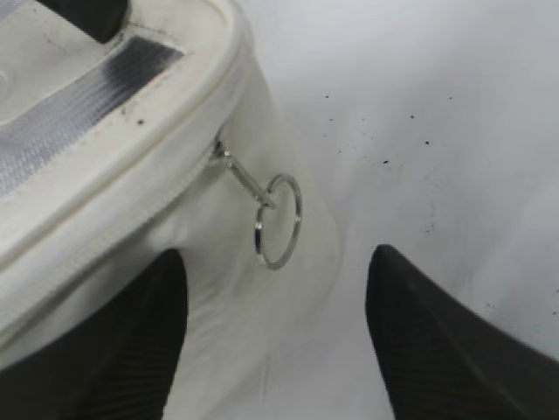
Check: the bag near (98, 200) lies to the left of the end effector? True or false?

true

Camera-to-bag near (98, 200) range, in millimetres? Use a full sentence.

The depth at the bag near (98, 200) is 93 millimetres.

In the tool frame, what's the up-or-down component of the offset to the bag near (98, 200) from the tool axis, in millimetres? Use a full sentence.

In gripper coordinates, the vertical delta from the gripper's pointing axis to the bag near (98, 200) is 34 millimetres up.

